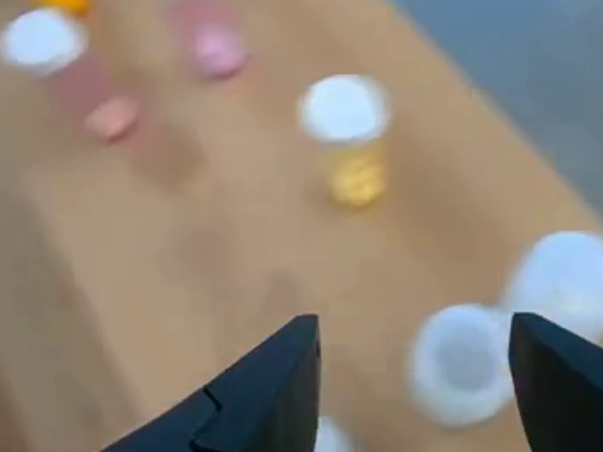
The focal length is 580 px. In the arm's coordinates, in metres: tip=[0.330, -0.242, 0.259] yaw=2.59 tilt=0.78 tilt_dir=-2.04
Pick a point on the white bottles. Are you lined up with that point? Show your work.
White bottles: at (462, 358)
Going straight down, the gripper lands at: (424, 390)
Offset right in the picture ≈ 0.011 m
Offset up in the picture ≈ 0.008 m
Picture right, in the arm's axes = (cos(yaw), sin(yaw)) = (cos(2.59), sin(2.59)) = (-0.852, 0.524)
Picture up, in the arm's axes = (-sin(yaw), cos(yaw)) = (-0.524, -0.852)
Move = offset right × picture right + offset up × picture up = 0.011 × (-0.852, 0.524) + 0.008 × (-0.524, -0.852) = (-0.014, -0.001) m
Target = tip + move = (0.330, -0.242) + (-0.014, -0.001) = (0.316, -0.243) m
Length of the move = √((-0.014)² + (-0.001)²) = 0.014 m
Lined up (within 0.02 m)? 0.014 < 0.02, so yes
